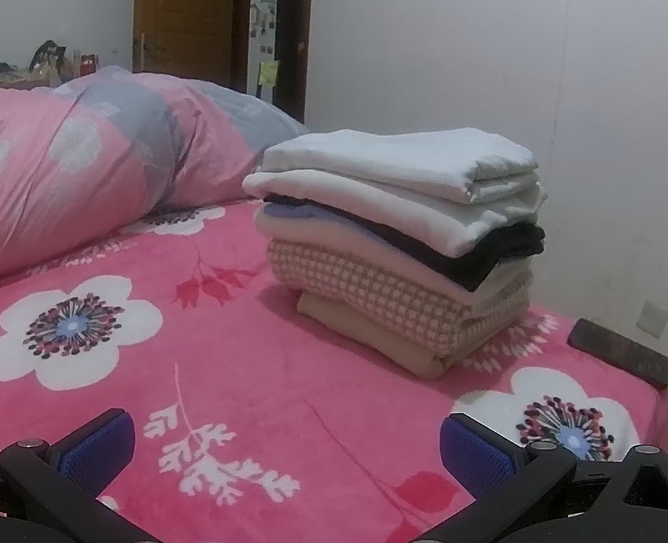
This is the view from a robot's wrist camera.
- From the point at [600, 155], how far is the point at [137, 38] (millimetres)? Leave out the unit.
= 1995
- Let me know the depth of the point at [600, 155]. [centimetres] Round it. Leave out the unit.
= 111
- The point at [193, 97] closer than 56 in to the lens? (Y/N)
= Y.
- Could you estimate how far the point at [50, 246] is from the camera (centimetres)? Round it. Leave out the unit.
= 66
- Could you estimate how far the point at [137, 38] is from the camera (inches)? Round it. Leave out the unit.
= 77
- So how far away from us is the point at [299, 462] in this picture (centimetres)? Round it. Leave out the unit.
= 38
